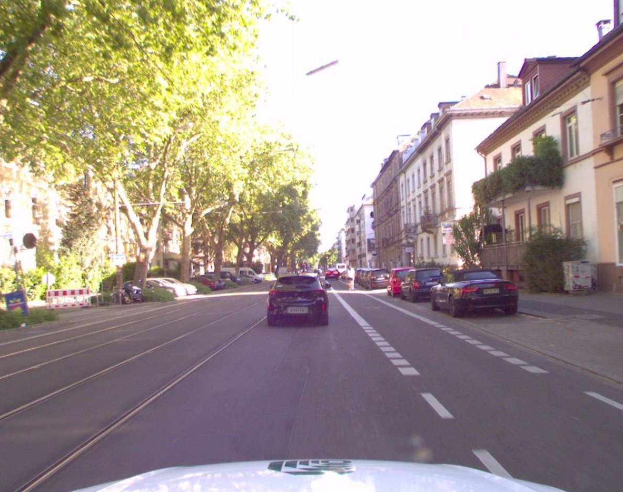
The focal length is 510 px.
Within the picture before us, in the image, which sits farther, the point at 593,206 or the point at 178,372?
the point at 593,206

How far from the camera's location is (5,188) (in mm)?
36275

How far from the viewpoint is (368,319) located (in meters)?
15.3

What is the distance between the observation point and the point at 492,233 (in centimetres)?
2729

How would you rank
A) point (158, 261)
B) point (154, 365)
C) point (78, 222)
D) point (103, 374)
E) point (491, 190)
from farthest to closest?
point (158, 261), point (78, 222), point (491, 190), point (154, 365), point (103, 374)

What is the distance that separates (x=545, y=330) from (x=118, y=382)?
28.7 feet

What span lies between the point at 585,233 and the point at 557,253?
151 cm

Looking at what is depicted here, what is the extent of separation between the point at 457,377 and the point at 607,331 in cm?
489

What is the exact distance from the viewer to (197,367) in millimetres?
8050

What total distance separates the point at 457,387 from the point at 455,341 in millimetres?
4003

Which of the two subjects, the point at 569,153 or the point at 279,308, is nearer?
the point at 279,308

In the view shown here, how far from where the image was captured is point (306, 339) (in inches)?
442

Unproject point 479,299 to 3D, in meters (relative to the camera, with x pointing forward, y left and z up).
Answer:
(14.32, -4.68, -1.51)

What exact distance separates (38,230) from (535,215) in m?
35.4

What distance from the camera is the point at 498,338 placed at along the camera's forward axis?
35.6ft

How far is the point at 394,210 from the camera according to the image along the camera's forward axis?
2577 inches

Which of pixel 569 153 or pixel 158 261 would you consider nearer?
pixel 569 153

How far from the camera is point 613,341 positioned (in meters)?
9.21

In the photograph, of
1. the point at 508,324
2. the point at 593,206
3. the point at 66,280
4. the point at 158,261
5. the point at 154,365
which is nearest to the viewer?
the point at 154,365

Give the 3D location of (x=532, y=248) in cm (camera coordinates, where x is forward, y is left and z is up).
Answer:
(2013, -861, -13)

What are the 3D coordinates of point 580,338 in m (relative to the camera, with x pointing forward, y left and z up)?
(9.81, -5.13, -1.76)

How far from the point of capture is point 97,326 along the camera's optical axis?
54.1 feet

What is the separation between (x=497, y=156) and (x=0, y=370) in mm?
26247
